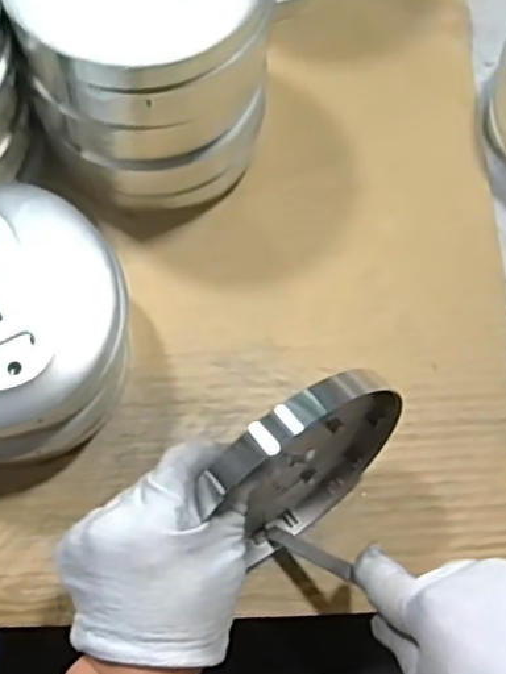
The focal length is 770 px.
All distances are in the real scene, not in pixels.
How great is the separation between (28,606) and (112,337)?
0.16m

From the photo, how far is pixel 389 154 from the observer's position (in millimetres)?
522

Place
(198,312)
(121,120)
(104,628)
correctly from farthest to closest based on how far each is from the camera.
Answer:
1. (198,312)
2. (121,120)
3. (104,628)

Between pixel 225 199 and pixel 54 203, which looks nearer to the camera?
pixel 54 203

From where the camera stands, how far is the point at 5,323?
1.236ft

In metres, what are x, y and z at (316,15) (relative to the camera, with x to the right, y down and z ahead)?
(0.040, -0.211, 0.548)

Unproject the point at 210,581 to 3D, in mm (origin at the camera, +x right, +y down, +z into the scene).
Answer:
(-18, 105, 317)

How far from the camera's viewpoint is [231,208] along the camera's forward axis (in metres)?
0.50

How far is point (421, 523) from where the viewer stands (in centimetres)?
44.1

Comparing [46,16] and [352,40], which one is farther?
[352,40]

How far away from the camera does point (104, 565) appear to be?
1.018 ft

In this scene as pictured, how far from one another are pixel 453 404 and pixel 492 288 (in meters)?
0.08

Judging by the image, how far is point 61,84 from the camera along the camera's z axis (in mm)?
411

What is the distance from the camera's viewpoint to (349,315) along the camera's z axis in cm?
47.9

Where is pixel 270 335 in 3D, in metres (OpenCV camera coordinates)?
(0.010, 0.000, 0.475)

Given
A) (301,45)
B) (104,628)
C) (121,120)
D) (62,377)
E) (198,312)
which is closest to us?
(104,628)

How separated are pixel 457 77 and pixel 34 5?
0.29 meters

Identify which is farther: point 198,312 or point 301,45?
point 301,45

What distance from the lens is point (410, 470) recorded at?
45.0 centimetres

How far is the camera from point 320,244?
49.7 cm

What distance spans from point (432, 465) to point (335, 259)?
140 mm

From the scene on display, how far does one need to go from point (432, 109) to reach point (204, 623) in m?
0.37

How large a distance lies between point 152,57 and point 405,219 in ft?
0.66
